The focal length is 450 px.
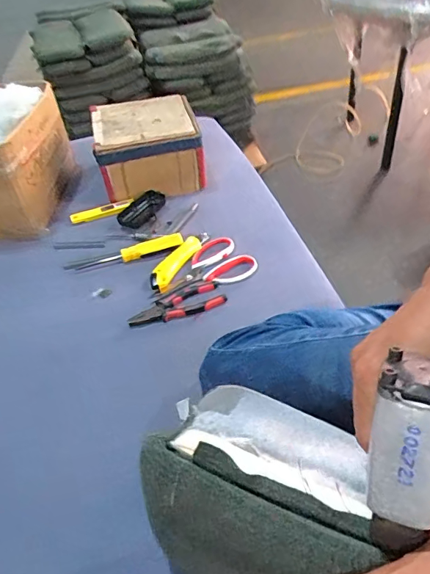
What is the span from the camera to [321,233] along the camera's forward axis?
2.143m

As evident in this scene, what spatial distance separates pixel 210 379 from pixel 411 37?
193.1 cm

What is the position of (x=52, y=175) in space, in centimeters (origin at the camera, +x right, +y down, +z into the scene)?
(-33.5, -23.1, 92.6)

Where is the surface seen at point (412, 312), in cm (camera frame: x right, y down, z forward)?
(13.0, 1.7, 29.6)

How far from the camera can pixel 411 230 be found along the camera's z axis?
2175 mm

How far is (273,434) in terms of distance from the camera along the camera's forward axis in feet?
1.197

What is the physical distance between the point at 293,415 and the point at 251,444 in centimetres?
4.5

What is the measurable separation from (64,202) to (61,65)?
121.7cm

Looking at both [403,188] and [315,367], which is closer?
[315,367]

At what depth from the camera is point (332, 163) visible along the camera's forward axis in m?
2.534

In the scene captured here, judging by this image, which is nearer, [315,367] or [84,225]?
[315,367]

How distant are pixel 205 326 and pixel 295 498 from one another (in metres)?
0.411

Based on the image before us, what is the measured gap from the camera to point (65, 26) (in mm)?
2341

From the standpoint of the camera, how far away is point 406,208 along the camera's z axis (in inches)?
87.73

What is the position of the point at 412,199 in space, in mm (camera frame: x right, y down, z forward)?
(994, -441, 2256)

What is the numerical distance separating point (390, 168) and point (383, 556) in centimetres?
233.7

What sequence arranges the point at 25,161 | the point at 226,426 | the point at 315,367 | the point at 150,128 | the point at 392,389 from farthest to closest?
1. the point at 150,128
2. the point at 25,161
3. the point at 315,367
4. the point at 226,426
5. the point at 392,389

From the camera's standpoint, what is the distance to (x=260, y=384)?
47.7cm

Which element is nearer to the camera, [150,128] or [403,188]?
[150,128]

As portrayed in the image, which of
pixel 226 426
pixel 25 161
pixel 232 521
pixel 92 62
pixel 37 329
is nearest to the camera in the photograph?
pixel 232 521

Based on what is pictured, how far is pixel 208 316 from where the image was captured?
2.340 feet

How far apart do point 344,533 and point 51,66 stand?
2.080 meters

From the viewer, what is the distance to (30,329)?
718 mm
